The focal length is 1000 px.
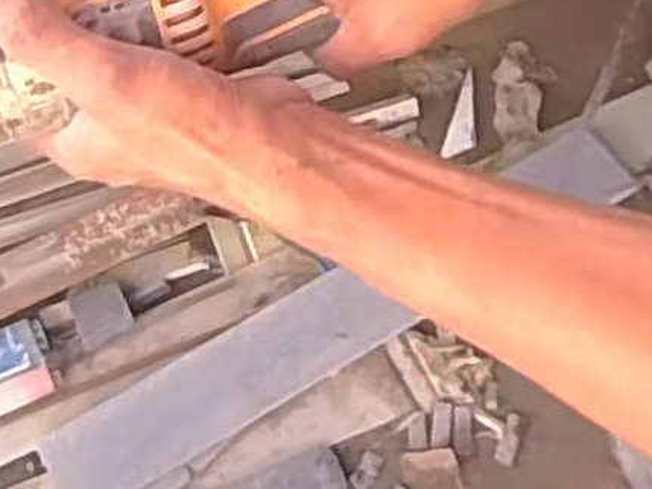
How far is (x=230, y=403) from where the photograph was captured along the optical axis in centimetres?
113.9

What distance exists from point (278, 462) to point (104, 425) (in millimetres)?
200

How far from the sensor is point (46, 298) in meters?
1.170

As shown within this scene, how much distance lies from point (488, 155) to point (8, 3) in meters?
1.028

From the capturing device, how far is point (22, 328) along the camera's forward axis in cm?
111.7

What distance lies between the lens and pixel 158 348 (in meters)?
1.169

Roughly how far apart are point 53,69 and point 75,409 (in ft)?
2.696

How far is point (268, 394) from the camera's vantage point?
1152 millimetres

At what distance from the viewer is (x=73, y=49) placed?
352 millimetres

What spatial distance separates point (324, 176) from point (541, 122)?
1.041 meters

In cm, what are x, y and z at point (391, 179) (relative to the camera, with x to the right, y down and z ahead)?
(2.3, -2.4, 37.0)

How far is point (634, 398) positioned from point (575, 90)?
1101 millimetres

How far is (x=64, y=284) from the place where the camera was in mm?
1180

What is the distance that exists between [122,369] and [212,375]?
10.7 centimetres

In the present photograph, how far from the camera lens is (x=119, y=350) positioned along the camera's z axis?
3.790ft

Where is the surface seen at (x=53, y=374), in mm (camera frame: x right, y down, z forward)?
(-309, 149, 1111)

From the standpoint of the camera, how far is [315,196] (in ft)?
1.199

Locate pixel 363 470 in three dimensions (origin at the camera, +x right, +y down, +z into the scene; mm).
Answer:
(39, 251, 1144)

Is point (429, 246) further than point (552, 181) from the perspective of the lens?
No
